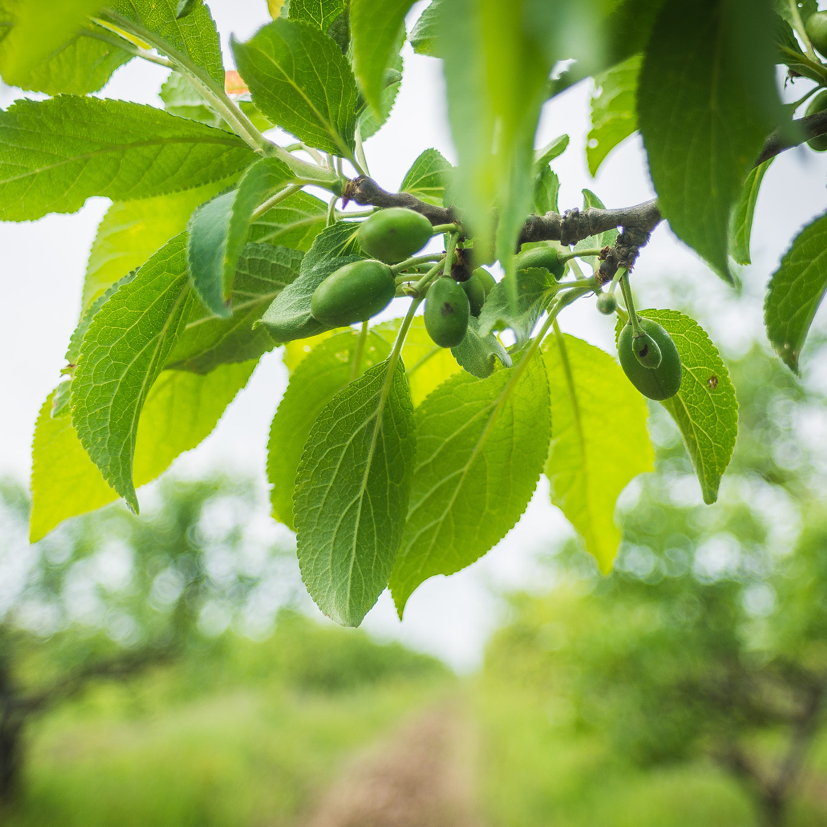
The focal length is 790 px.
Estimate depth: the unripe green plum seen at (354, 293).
181 mm
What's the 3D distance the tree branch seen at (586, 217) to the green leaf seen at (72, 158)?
138 mm
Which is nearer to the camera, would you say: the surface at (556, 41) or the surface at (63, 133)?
the surface at (556, 41)
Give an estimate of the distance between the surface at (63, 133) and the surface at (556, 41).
151 mm
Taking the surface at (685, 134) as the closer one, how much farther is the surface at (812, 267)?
57 mm
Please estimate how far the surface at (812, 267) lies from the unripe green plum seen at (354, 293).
115 mm
